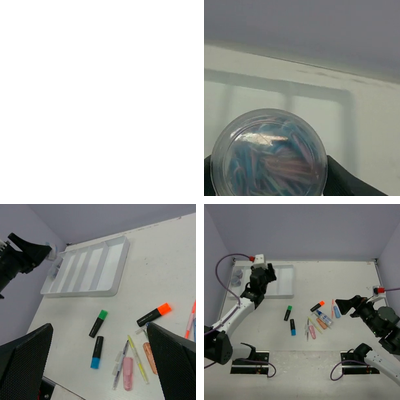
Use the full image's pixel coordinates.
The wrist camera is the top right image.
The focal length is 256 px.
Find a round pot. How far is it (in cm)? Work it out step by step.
Position in the image: (269, 167)
Edges: (211, 167), (327, 167)
Apparent span = 327 - 211 = 116 px
Physical span ≈ 5.8 cm
Distance = focal length * physical span / apparent span = 256 * 5.8 / 116 = 12.8 cm
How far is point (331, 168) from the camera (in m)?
0.126
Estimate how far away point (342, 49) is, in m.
0.511
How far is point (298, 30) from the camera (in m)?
0.482
